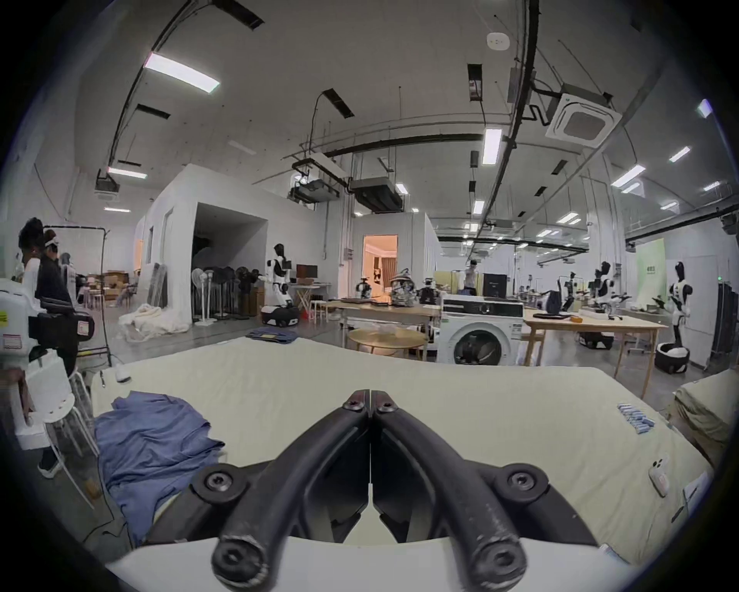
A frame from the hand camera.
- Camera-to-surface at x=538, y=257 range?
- about 716 centimeters
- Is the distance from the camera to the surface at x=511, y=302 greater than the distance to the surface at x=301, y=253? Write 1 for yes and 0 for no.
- 0
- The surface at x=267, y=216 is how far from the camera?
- about 480 centimeters
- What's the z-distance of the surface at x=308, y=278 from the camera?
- about 562 centimeters
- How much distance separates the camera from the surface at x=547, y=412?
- about 48 centimeters
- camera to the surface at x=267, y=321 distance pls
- about 384 centimeters
